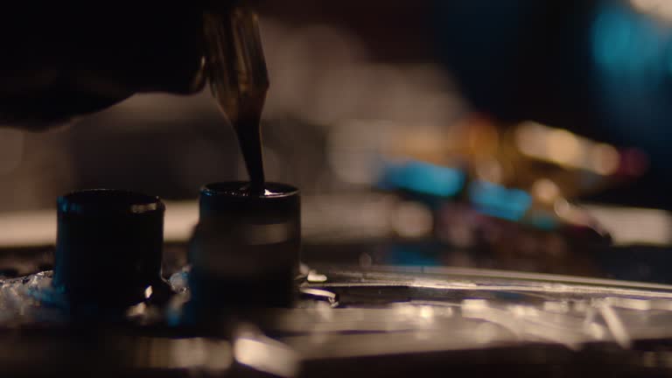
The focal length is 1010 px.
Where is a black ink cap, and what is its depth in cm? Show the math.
Pixel: (108, 248)
Edge pixels: (93, 307), (122, 191)
Apparent size = √((122 - 93)² + (307 - 191)²) = 120 px
Real size ≈ 1.4 cm
Depth = focal length × real size / apparent size = 1010 × 1.4 / 120 = 11.8 cm
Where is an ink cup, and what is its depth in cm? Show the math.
Pixel: (245, 247)
Edge pixels: (228, 308), (266, 183)
Apparent size = √((266 - 228)² + (308 - 183)²) = 131 px
Real size ≈ 1.5 cm
Depth = focal length × real size / apparent size = 1010 × 1.5 / 131 = 11.6 cm
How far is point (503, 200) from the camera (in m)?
0.16
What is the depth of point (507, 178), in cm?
17.3
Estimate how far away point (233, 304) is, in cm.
11.8
